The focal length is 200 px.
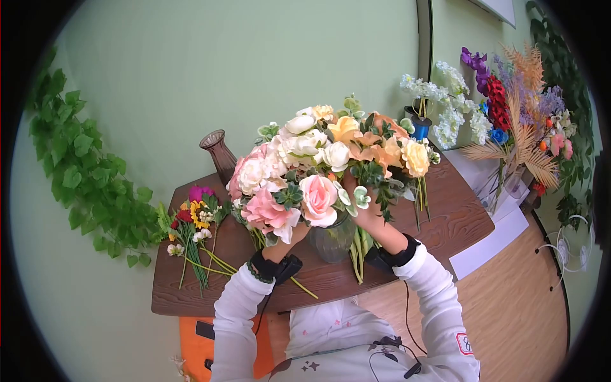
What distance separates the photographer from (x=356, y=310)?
55.3 cm

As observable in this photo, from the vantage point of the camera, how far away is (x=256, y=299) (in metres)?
0.325

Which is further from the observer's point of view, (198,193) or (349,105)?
(198,193)

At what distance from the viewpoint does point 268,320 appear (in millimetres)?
1024

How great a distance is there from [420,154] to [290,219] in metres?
0.159

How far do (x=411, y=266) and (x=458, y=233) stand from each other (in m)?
0.303

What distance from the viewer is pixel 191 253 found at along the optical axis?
1.736 feet

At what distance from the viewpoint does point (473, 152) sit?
596mm

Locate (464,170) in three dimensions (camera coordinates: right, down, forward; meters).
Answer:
(0.830, -0.157, 0.789)

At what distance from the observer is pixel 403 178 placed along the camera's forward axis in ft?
0.729

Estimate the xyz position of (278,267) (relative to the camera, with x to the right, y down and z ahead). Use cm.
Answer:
(-5.8, 12.9, 35.4)

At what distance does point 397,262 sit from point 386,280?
0.433 feet

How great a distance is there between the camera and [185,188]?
0.731 m

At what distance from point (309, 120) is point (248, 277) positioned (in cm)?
27.2

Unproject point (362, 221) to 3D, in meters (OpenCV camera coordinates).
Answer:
(0.079, 0.031, 0.281)

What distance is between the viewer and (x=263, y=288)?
1.053 ft

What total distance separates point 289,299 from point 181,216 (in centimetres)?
45.7

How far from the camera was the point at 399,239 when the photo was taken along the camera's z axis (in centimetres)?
28.8

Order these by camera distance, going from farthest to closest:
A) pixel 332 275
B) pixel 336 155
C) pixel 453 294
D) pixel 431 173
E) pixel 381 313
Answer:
pixel 381 313 → pixel 431 173 → pixel 332 275 → pixel 453 294 → pixel 336 155

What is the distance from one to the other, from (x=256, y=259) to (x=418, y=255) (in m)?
0.277

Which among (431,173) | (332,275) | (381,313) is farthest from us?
(381,313)

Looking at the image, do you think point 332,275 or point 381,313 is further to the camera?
point 381,313
